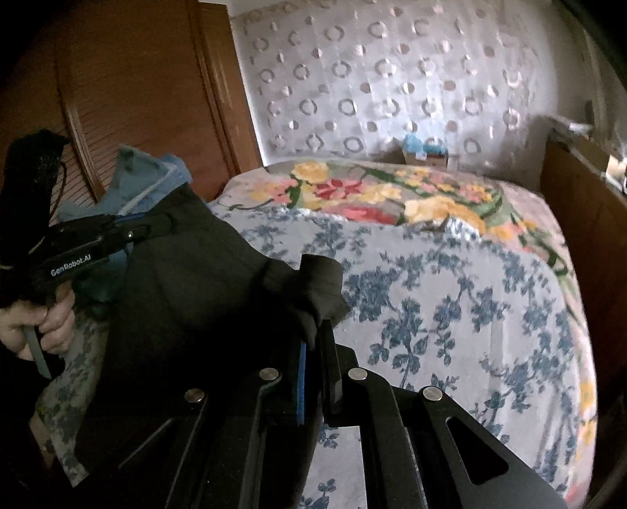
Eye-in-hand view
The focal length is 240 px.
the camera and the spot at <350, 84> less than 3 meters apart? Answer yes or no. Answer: Yes.
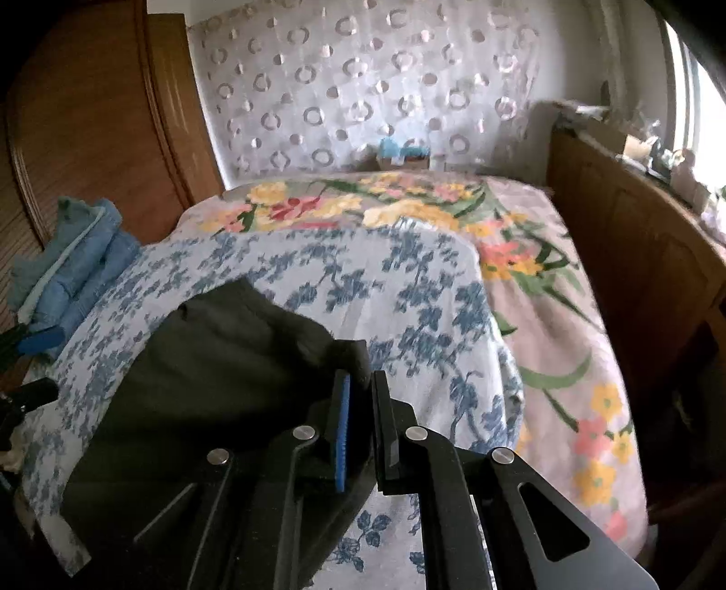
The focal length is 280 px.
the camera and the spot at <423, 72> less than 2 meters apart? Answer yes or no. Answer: Yes.
